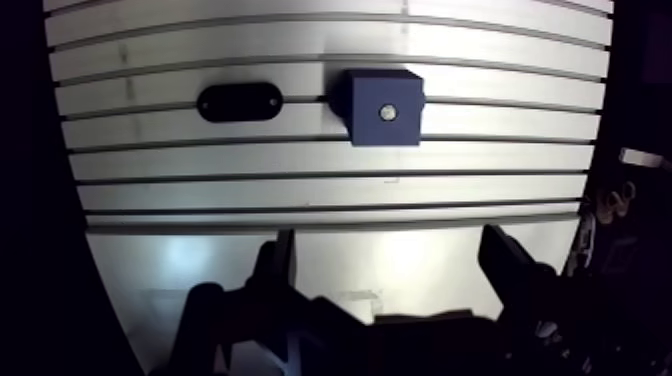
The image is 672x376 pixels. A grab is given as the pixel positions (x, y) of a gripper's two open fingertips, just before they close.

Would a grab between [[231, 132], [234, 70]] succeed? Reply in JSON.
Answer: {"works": true}

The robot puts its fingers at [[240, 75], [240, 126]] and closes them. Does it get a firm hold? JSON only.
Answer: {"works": true}

